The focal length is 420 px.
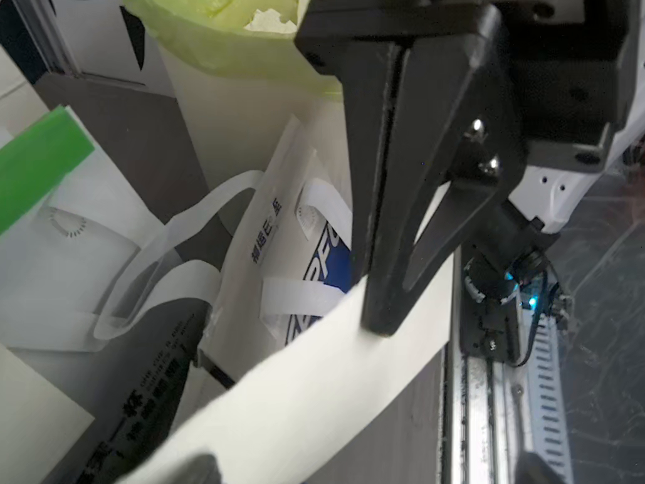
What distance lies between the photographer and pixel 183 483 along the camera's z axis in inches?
3.14

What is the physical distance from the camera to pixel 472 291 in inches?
20.28

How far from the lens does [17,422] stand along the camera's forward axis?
26.4 centimetres

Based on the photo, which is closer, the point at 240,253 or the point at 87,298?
the point at 240,253

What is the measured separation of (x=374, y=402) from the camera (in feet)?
0.445

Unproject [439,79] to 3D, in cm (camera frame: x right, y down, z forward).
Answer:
(3.1, -4.1, 11.0)

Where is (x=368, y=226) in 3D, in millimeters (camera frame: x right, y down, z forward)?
(14, -4, 123)

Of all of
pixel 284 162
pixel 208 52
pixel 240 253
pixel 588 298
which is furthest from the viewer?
pixel 588 298

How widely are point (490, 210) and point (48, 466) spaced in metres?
0.298

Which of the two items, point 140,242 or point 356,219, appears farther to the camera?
point 140,242

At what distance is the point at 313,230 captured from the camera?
34.4 centimetres

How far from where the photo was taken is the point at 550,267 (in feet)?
1.826

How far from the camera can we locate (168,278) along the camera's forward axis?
27.1cm

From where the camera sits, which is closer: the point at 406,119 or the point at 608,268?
the point at 406,119

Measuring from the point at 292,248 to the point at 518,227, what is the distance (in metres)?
0.247

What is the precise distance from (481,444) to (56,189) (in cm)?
43.9

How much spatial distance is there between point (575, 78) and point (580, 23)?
0.015 metres

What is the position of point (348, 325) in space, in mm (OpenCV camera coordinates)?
(8, 23, 125)

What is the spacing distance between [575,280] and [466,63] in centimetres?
54.9

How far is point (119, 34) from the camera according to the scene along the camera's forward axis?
76.4 centimetres

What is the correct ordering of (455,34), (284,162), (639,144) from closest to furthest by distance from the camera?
(455,34), (284,162), (639,144)

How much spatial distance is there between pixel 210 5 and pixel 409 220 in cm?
44.2

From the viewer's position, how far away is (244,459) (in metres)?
0.099
